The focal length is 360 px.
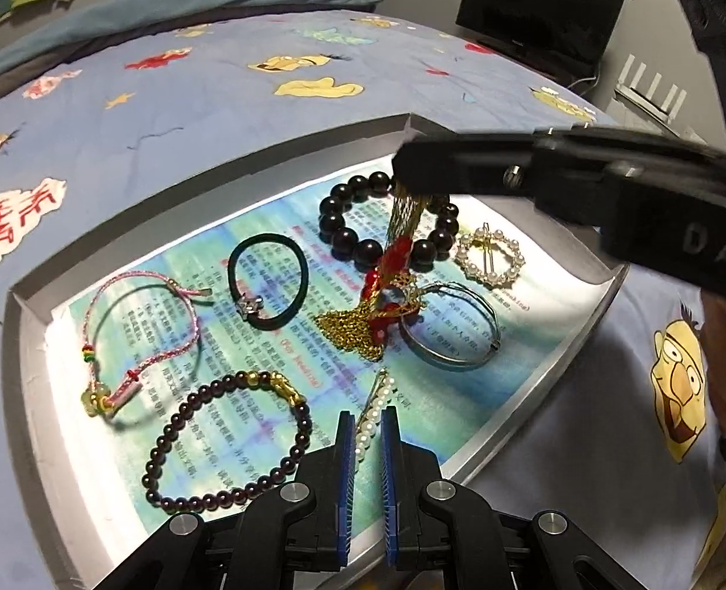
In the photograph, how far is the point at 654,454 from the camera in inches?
5.46

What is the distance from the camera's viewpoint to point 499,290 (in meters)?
0.189

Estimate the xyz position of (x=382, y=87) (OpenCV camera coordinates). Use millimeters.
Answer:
(22, -253, 387)

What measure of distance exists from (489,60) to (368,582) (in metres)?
0.866

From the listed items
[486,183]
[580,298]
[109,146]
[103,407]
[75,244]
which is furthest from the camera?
[109,146]

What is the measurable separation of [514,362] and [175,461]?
15.4 centimetres

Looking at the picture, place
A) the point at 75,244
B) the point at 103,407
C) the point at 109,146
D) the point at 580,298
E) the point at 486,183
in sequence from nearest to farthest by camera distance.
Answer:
the point at 486,183, the point at 103,407, the point at 75,244, the point at 580,298, the point at 109,146

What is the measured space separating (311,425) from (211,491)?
1.86 inches

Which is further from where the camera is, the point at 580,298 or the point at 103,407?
the point at 580,298

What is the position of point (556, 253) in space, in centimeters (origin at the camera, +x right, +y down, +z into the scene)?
(12.4, -3.0, 20.8)

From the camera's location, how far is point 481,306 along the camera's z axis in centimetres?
18.0

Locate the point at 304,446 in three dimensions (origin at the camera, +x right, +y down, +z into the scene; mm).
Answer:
(-22, 56, 126)

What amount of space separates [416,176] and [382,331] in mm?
77

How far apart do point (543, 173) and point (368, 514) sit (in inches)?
4.61

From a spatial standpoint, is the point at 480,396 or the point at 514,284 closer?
the point at 480,396

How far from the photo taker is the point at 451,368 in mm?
155

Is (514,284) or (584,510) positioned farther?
(514,284)

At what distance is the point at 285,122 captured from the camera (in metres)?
0.296

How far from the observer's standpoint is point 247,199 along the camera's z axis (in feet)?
0.681

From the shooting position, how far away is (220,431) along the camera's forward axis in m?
0.126

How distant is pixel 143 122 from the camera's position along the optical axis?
0.975 ft

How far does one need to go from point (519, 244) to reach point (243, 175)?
174 mm

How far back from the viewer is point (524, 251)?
0.692 ft
